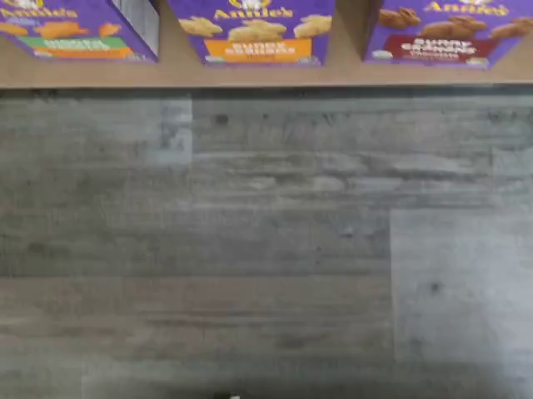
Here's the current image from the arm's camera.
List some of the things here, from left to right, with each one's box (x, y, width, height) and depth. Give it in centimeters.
purple snack box: [0, 0, 159, 62], 47.9 cm
purple snack box: [169, 0, 166, 66], 46.9 cm
purple snack box: [365, 0, 168, 69], 46.7 cm

